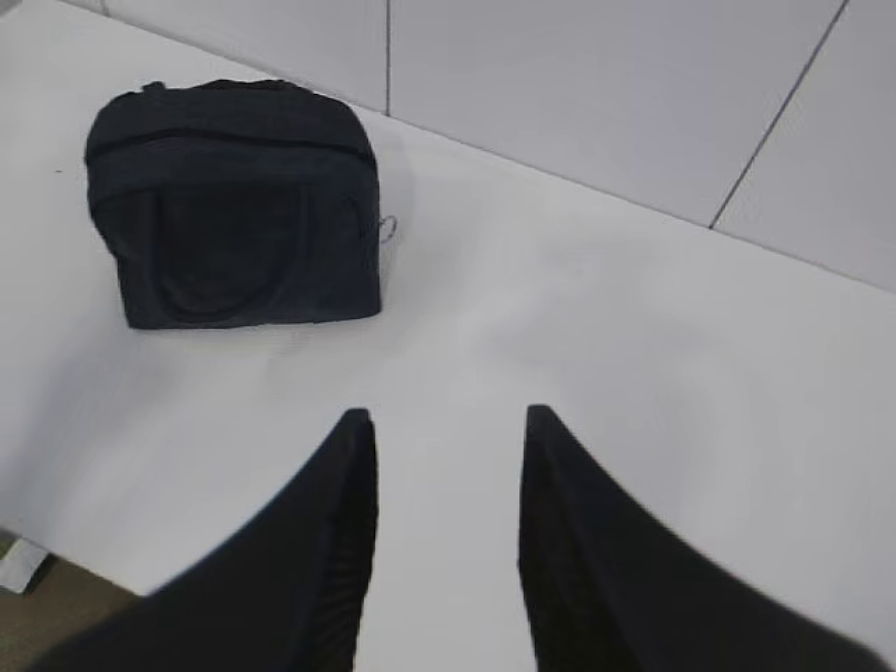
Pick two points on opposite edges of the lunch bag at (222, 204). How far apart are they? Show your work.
Real size ≈ 22.7 cm
Endpoints: (90, 210), (379, 197)
Size in pixels = √((379 − 90)² + (210 − 197)²) = 289 px
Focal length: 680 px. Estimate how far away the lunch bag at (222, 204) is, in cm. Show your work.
Distance from the camera = focal length × real size / size in pixels = 680 × 22.7 / 289 = 53.4 cm
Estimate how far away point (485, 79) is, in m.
0.774
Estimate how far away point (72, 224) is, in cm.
73.5
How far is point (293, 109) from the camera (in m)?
0.575
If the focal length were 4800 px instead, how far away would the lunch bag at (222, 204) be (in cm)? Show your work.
Distance from the camera = focal length × real size / size in pixels = 4800 × 22.7 / 289 = 377.0 cm
